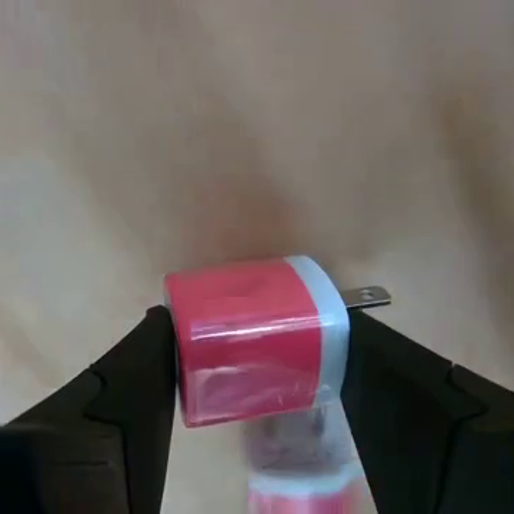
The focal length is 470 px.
**Question:** lateral offset of the small pink-and-white plug block at (x=256, y=340) from the gripper fingers?
**Answer:** 0.4 cm to the left.

**Question:** Give me the range from the camera to the small pink-and-white plug block at (x=256, y=340).
1) 16.8 cm 2) 8.9 cm
**Answer:** 2

